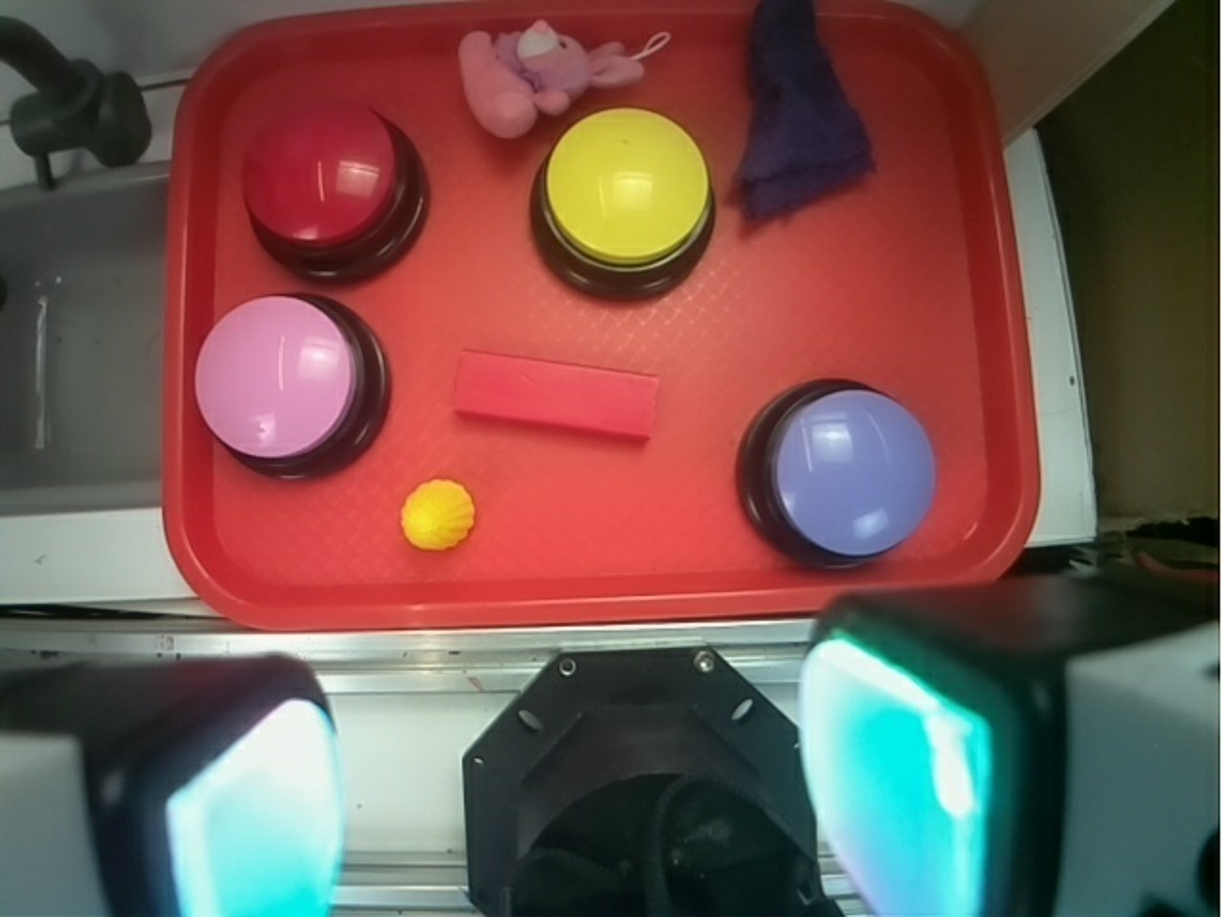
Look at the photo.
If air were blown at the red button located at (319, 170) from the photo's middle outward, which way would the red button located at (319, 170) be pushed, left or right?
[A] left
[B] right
A
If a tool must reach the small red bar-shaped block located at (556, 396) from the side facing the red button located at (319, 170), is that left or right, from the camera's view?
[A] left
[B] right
A
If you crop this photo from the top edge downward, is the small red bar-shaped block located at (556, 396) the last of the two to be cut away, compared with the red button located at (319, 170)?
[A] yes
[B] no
A
